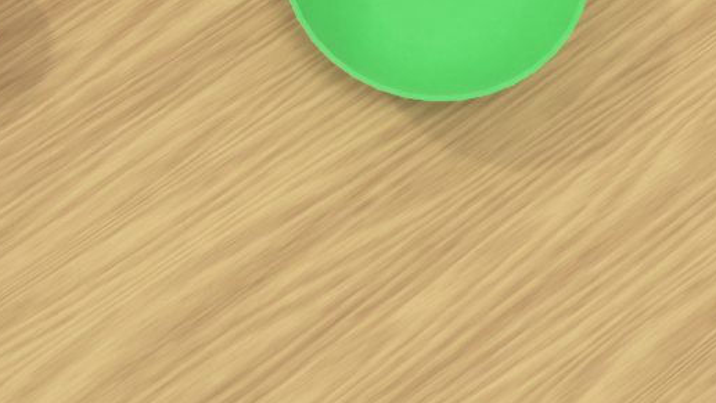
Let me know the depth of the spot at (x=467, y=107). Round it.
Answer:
0.82 metres
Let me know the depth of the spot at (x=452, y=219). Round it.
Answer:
0.81 metres
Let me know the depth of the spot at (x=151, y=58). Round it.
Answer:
0.83 metres
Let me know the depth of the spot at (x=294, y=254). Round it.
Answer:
0.80 metres
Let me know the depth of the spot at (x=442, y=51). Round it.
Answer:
0.83 metres
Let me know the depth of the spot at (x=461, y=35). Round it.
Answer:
0.83 metres
